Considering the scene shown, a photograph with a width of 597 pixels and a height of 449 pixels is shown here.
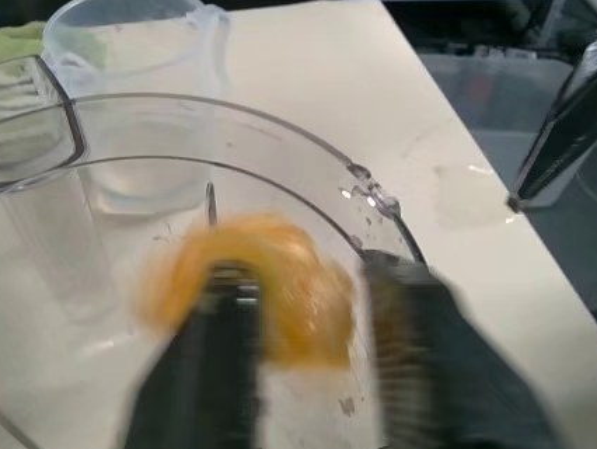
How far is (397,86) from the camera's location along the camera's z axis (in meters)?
0.46

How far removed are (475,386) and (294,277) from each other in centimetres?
4.3

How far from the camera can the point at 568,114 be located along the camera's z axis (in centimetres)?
12.7

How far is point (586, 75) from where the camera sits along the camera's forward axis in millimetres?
131

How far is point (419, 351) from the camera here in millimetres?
75

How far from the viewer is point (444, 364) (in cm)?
7.2

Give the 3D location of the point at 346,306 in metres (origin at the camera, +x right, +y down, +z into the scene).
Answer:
(0.009, 0.015, 0.105)

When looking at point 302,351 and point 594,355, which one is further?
point 594,355

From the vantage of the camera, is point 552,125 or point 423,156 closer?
point 552,125

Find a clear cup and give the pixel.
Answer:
[135, 32]

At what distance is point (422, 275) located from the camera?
87 millimetres

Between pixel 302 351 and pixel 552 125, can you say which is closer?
pixel 302 351

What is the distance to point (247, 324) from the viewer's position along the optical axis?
0.08 m

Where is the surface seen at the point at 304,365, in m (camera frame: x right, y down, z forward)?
(0.001, 0.026, 0.102)

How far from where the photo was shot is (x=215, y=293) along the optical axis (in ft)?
0.27

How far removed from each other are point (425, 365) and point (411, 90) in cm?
40.8

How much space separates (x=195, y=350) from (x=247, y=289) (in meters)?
0.01
